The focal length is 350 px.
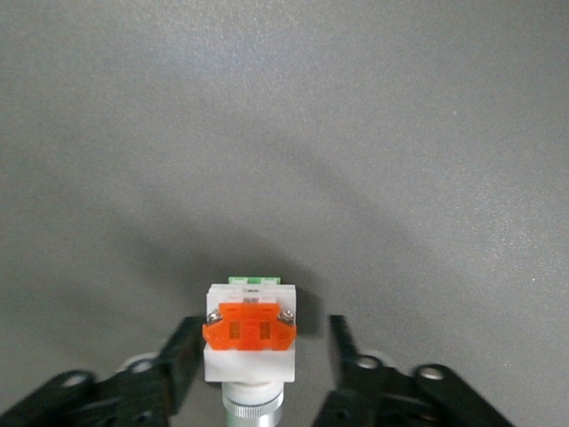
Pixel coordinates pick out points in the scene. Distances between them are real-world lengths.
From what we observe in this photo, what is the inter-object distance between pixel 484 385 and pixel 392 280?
0.250 ft

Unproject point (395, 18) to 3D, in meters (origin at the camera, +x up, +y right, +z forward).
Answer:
(0.081, 0.044, 0.139)

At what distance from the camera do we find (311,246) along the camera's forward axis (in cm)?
15.8

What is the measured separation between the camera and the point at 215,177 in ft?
0.50

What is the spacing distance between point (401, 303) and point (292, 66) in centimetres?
11.8

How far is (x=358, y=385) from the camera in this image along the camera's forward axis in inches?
4.04

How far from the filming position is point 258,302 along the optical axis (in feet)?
0.45

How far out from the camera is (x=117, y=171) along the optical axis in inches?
5.90

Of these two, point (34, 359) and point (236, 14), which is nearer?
point (236, 14)

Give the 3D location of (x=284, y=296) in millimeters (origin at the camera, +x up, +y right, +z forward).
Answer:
(-32, -1, 141)

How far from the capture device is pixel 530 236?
0.519 ft

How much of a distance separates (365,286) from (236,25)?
0.415 ft

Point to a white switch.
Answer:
(250, 334)

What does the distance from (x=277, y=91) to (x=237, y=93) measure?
1.7 centimetres

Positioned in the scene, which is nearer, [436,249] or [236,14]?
[236,14]

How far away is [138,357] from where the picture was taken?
16.6 cm

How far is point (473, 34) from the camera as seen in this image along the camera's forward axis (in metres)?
0.14
